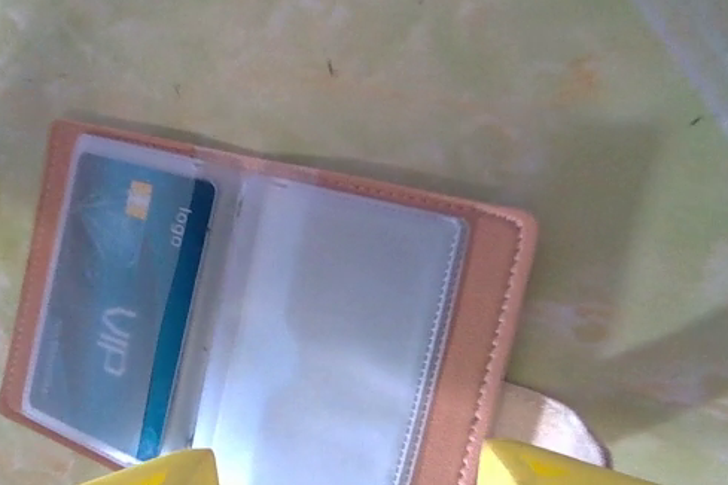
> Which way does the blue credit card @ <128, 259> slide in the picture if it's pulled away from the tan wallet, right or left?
left
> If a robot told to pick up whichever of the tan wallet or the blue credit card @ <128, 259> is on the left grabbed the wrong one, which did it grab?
the tan wallet
